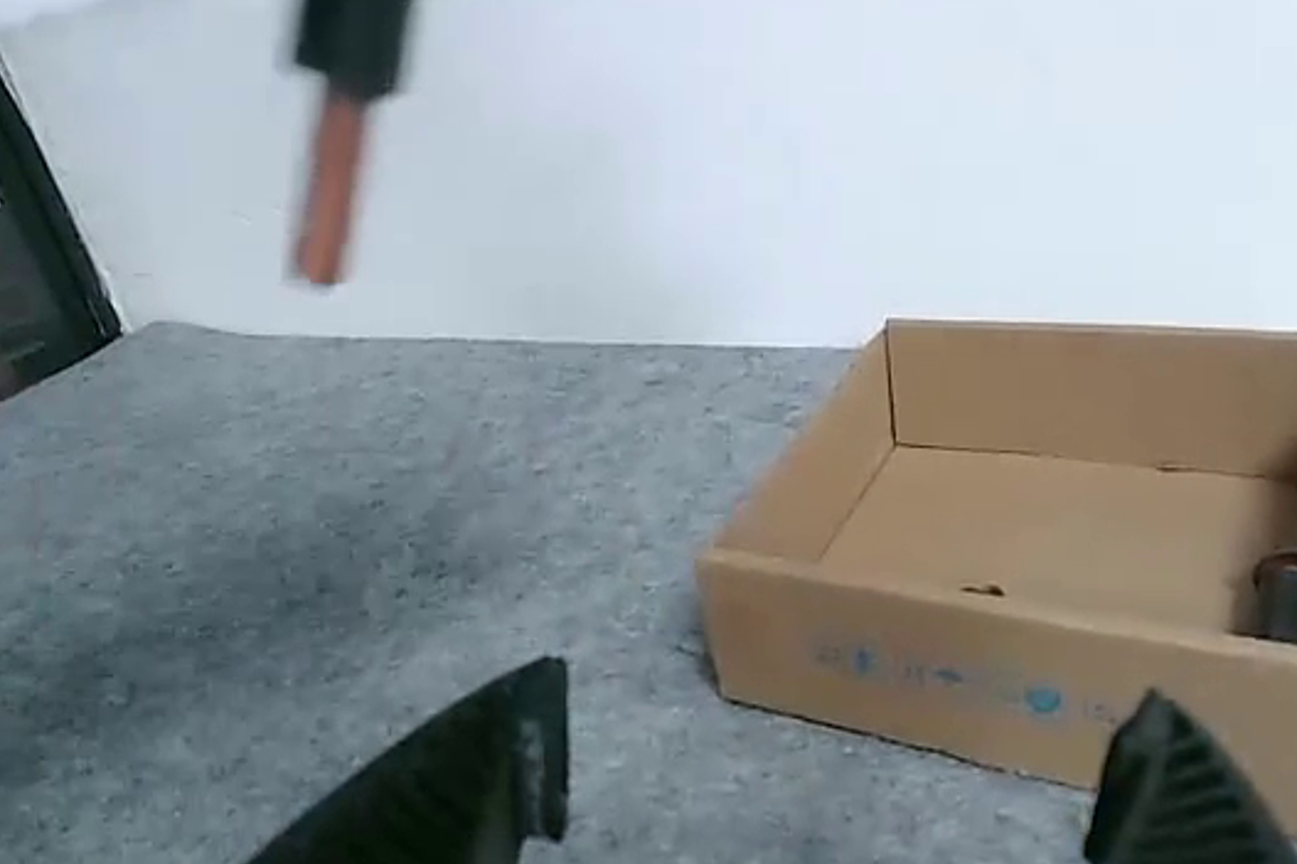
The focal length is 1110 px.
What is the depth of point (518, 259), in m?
0.559
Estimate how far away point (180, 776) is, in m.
0.337
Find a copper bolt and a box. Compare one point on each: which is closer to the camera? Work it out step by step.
Copper bolt: at (343, 121), depth ≈ 17.2 cm
Box: at (1015, 528), depth ≈ 35.9 cm
Comparison: 17.2 < 35.9
Closer to the camera: copper bolt
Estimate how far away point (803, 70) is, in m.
0.445
